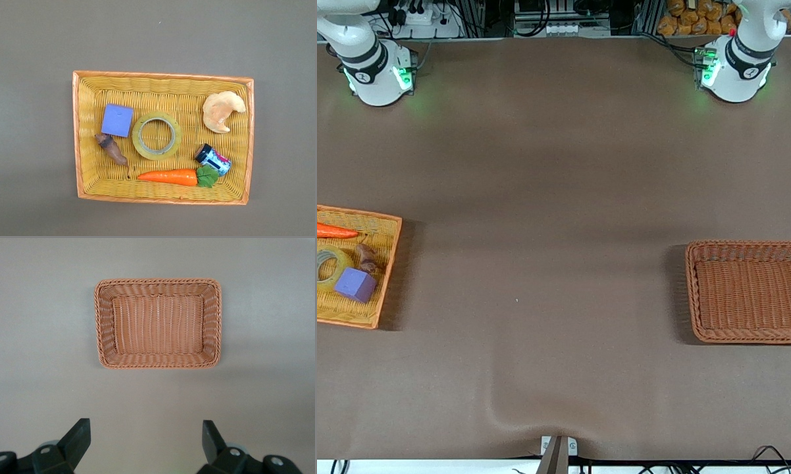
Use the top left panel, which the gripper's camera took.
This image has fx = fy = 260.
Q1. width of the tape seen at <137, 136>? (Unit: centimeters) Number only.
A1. 11.3

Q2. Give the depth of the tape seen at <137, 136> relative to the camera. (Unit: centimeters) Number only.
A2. 57.3

